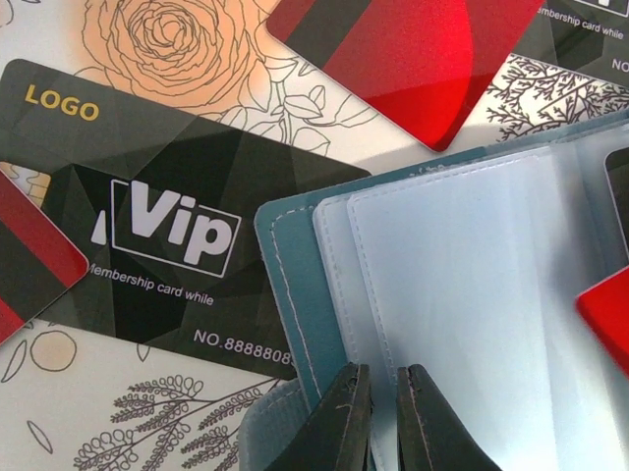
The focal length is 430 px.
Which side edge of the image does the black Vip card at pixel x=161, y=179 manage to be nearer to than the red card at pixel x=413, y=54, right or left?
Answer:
left
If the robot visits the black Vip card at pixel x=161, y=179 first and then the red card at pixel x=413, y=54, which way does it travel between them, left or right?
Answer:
right
